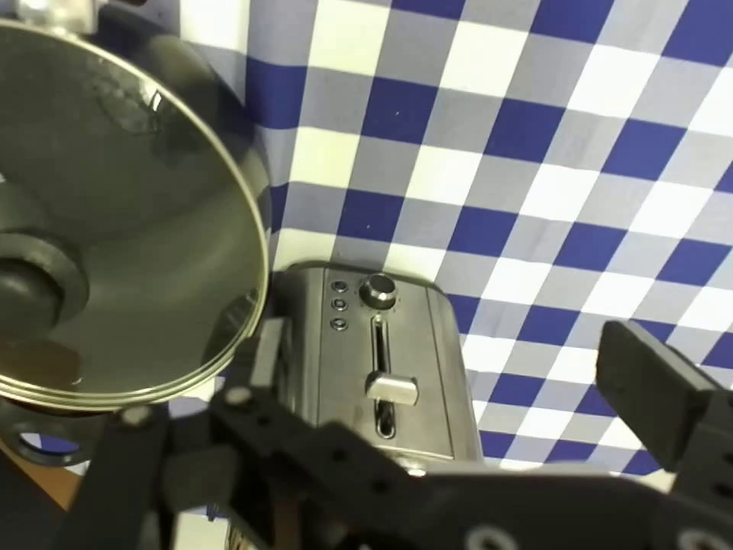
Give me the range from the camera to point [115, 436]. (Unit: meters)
0.101

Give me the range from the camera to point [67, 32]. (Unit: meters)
0.232

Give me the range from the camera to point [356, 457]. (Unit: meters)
0.092

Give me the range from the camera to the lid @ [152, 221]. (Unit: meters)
0.310

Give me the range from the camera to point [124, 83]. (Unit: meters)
0.259

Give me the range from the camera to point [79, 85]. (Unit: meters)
0.260

